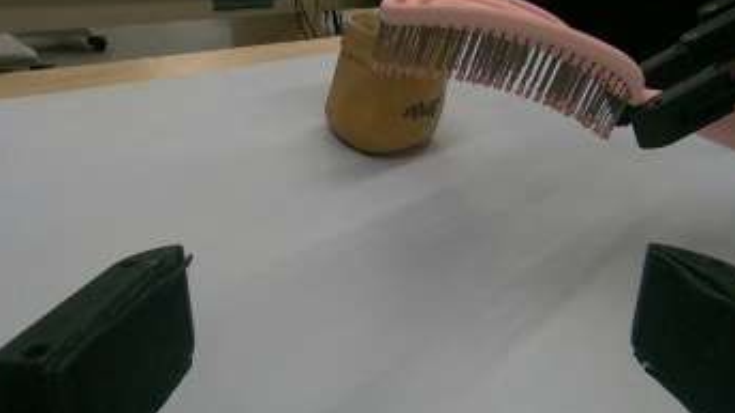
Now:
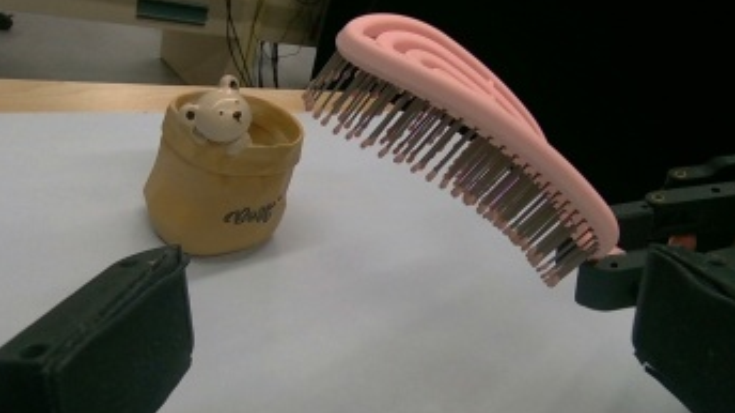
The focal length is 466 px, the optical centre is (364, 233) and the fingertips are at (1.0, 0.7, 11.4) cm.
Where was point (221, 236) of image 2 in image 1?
[401, 132]
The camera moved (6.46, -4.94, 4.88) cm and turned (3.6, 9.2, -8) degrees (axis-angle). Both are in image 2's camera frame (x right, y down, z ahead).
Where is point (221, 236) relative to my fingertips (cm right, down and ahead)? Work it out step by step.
In image 1: (401, 132)
Lens distortion: small
Corrected for the turn = (401, 132) rotated by (-3.6, -9.2, 8) degrees = (338, 163)
Shift in x = 338 − 221 = 117 px
Pixels from centre = 338 − 364 = -26 px
Depth = (focal length × move right − pixels from centre × move ahead) / shift = (466 × 6.46 − (-26) × 4.88) / 117 = (3010.36 − (-126.88)) / 117 = 3137.24 / 117 = 26.8 cm
Right of the camera = (x − centre x) × depth / focal length = (221 − 364) × 26.8 / 466 = -8.2 cm
Down from the camera = (y − centre y) × depth / focal length = (236 − 233) × 26.8 / 466 = 0.2 cm
Offset = (right, down, depth) − fingertips = (-8.2, 0.2, 26.8) − (1.0, 0.7, 11.4) = (-9.2, -0.5, 15.4) cm
Is that point where the fingertips would close? no
